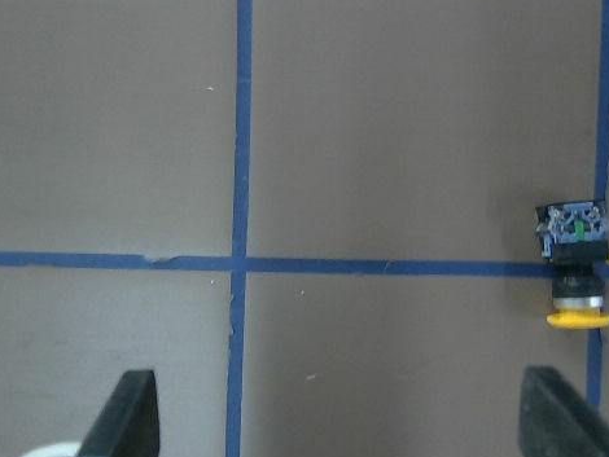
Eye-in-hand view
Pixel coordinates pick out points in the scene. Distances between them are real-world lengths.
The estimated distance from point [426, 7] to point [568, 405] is 33.2 centimeters.
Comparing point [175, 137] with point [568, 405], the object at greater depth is point [175, 137].
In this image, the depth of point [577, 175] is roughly 40.4 centimeters.
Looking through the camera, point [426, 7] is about 40.0 centimeters away.
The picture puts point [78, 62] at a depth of 39.7 centimeters.
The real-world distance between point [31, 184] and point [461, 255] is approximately 28.8 centimeters.
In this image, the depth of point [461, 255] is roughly 40.3 centimeters.
